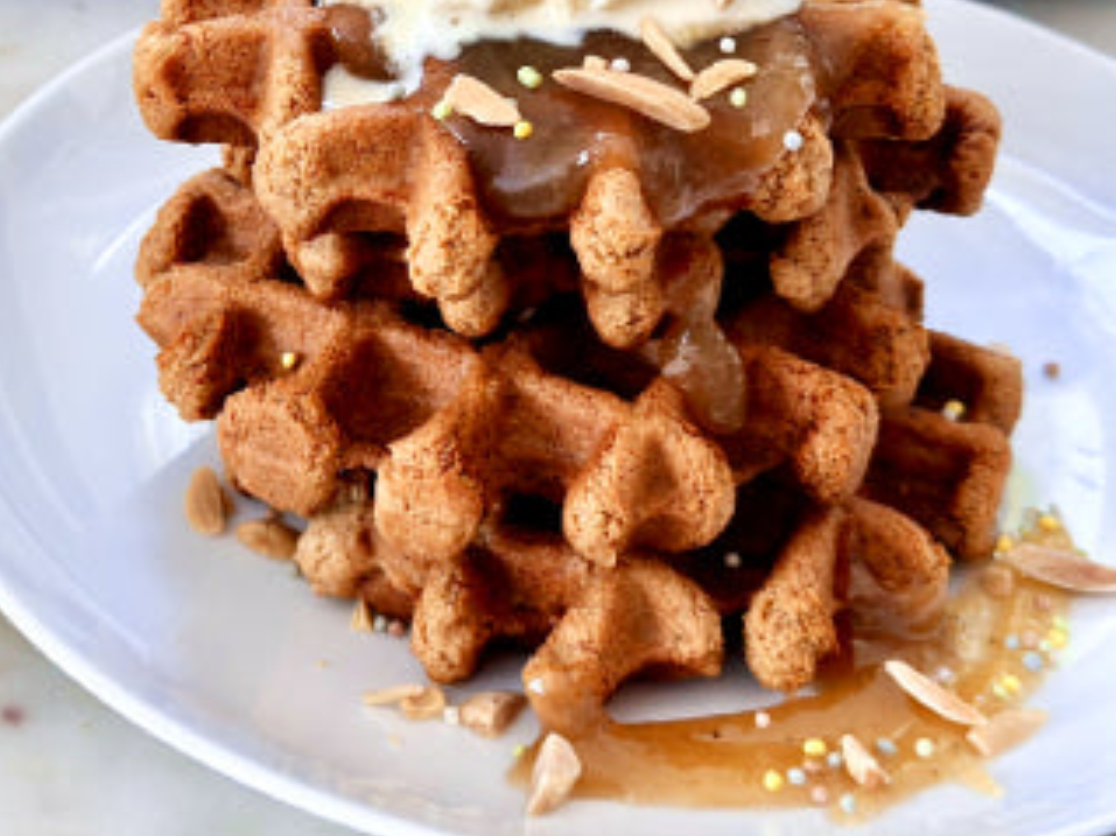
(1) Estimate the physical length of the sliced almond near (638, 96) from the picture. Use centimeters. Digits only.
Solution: 1.9
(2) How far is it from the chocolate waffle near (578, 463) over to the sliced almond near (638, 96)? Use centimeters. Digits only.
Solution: 4.9
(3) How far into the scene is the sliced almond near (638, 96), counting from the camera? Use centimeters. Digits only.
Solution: 35.6
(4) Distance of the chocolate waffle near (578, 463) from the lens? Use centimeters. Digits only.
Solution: 37.4
